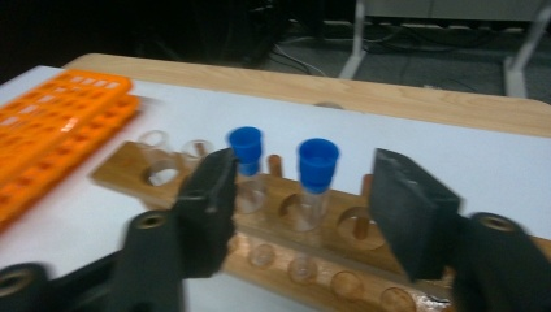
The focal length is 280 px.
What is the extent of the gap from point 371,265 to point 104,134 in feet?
1.061

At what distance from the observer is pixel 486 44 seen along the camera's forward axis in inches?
62.29

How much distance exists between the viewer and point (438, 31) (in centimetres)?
174.5

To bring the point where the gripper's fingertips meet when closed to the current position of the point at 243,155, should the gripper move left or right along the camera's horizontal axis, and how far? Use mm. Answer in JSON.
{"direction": "left", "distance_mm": 23}

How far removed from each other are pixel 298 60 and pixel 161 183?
1.704 m

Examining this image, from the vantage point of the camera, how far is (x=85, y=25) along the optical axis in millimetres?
1244

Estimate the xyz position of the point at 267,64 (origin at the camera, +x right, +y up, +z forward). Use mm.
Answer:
(-45, 573, 1750)

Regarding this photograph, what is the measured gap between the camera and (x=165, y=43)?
1.503 m

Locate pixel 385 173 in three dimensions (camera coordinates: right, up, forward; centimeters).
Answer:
(3.4, -0.5, 8.7)

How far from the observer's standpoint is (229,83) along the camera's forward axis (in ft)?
1.437

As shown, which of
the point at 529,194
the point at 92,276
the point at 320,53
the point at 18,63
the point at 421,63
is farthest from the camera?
the point at 320,53

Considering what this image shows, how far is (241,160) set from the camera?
0.127 metres

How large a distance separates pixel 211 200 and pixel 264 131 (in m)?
0.247

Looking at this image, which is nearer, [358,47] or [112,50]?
[112,50]

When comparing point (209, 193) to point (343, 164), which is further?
point (343, 164)

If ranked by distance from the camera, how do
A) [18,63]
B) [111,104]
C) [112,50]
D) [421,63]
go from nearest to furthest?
[111,104] < [18,63] < [112,50] < [421,63]

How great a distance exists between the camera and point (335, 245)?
0.124 metres

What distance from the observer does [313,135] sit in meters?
0.301

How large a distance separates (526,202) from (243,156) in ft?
0.769

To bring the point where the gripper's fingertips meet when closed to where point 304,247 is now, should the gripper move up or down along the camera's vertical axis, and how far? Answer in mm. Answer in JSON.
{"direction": "down", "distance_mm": 34}

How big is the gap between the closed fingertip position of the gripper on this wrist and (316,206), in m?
0.022

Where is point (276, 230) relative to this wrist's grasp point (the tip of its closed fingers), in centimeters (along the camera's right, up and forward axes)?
(-0.8, -2.7, 2.0)

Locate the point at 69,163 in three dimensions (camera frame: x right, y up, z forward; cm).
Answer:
(-21.6, -0.7, 29.5)

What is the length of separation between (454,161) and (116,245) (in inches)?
12.04

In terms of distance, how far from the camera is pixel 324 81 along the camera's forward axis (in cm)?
41.1

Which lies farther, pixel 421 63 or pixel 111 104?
pixel 421 63
